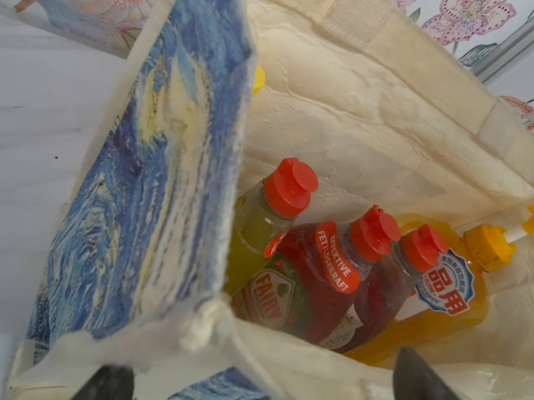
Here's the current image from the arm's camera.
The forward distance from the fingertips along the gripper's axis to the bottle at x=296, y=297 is 14.1 cm.
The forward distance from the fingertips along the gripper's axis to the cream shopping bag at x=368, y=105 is 17.1 cm.
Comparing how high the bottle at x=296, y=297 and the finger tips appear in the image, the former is higher.
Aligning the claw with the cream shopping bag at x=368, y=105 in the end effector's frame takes 6.9 cm to the right and 1.5 cm up.
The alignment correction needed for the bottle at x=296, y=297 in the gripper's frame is 2.4 cm to the right and 11.8 cm down.
